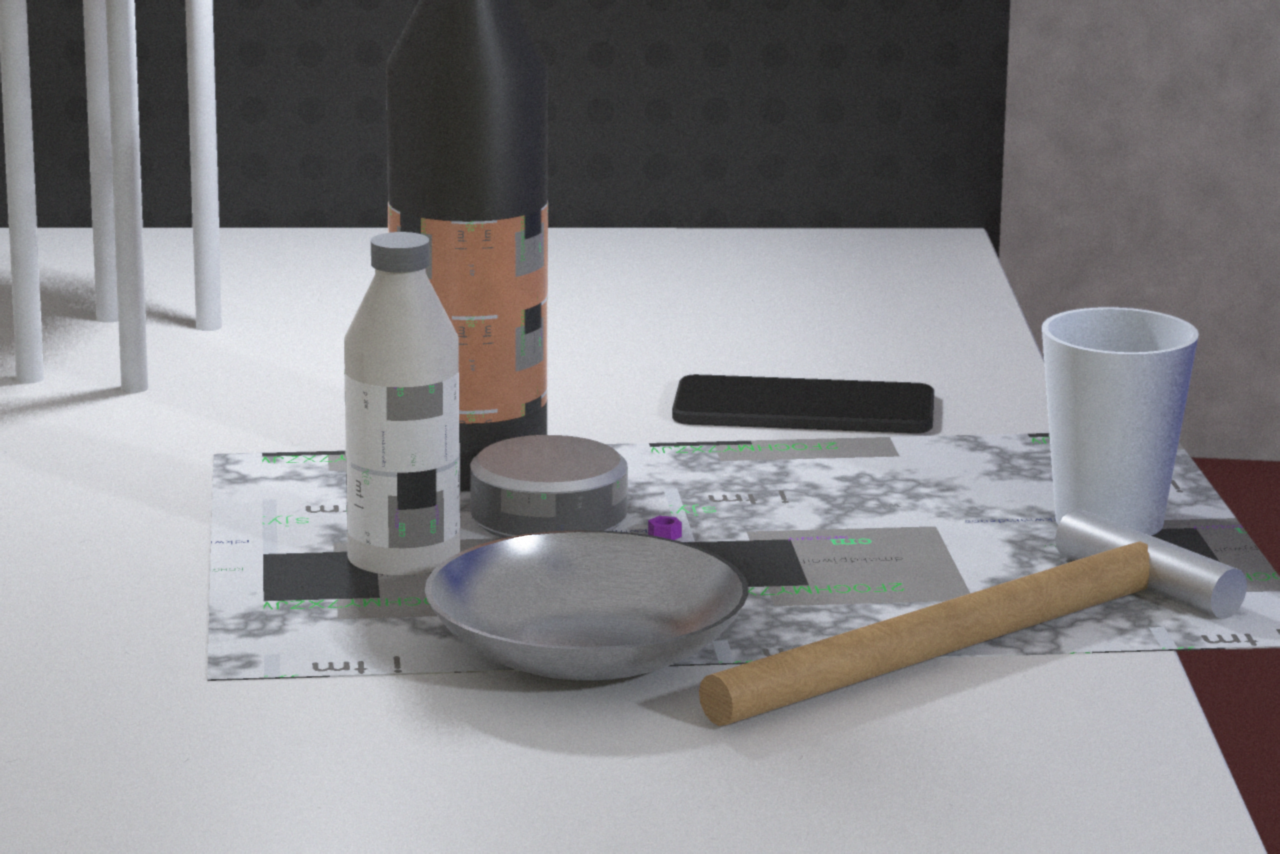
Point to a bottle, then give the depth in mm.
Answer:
[401,417], 1829 mm

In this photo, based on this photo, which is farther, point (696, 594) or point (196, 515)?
point (196, 515)

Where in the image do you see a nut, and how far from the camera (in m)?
(665, 527), 1.905 m

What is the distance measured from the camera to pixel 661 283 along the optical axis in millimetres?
2364

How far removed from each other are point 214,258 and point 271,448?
0.775 feet

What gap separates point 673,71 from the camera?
2.455 metres

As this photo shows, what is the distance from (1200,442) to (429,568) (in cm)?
296.0

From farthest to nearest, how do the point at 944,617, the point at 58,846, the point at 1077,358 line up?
the point at 1077,358, the point at 944,617, the point at 58,846

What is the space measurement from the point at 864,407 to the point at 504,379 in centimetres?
24.8

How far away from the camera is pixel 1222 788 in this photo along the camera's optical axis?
1.619 meters

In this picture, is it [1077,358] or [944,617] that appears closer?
[944,617]

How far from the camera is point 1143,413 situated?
1884mm

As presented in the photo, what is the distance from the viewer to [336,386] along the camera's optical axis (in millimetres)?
2153

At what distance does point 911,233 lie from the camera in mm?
2485

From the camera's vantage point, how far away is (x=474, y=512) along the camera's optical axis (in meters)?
1.921

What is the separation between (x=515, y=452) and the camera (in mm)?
1935

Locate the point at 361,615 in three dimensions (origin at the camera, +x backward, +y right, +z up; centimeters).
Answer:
(-180.4, -14.1, -9.5)

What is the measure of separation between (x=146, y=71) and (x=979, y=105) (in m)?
0.574

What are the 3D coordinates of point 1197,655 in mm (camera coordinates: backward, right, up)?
(-4061, 634, -260)
